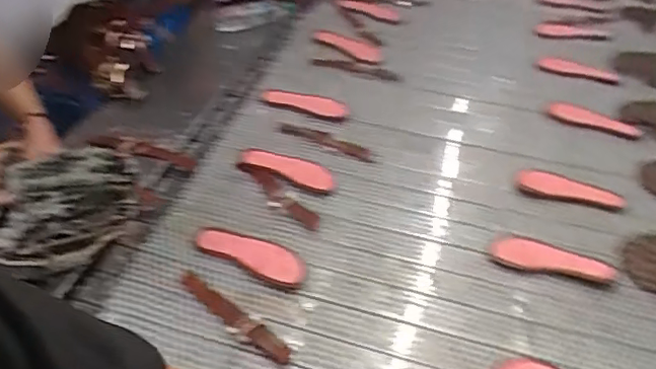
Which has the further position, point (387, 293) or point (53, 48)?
point (53, 48)

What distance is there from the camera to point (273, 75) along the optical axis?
152.7 cm

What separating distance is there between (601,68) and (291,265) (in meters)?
1.069

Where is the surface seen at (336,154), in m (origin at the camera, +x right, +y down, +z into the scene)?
(0.017, -0.065, 1.256)

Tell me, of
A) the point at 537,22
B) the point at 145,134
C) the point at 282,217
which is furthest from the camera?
the point at 537,22

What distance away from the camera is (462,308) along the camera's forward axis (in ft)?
3.296

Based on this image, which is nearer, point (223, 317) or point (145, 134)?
point (223, 317)

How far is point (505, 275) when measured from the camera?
41.37 inches

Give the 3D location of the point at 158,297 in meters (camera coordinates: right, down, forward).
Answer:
(-0.295, 0.197, 0.995)

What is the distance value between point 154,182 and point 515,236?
0.727m

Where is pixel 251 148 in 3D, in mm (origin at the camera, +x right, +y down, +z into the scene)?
(-168, -79, 1262)

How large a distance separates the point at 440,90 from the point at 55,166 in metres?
0.910

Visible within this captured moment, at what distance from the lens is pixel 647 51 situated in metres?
1.593

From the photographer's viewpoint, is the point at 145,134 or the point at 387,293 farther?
the point at 145,134

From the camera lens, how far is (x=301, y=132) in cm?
131.2

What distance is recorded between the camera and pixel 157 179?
46.15 inches

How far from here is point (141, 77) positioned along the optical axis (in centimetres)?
136.8

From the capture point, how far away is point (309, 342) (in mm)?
944

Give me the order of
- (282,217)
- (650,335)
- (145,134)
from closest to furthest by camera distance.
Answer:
(650,335), (282,217), (145,134)

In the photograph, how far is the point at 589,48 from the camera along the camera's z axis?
62.94 inches

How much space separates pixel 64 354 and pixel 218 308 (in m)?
0.692

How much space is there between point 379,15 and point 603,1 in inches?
26.25

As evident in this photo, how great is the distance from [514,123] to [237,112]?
0.660 metres
